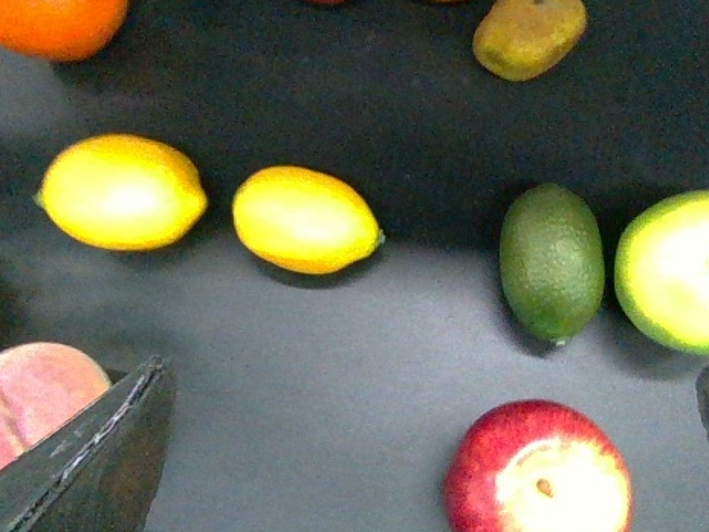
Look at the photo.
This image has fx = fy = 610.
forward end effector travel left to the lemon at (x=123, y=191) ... 8.4 in.
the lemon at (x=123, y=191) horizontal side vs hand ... Left.
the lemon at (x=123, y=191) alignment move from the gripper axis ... 5.7 in left; 2.6 in down.
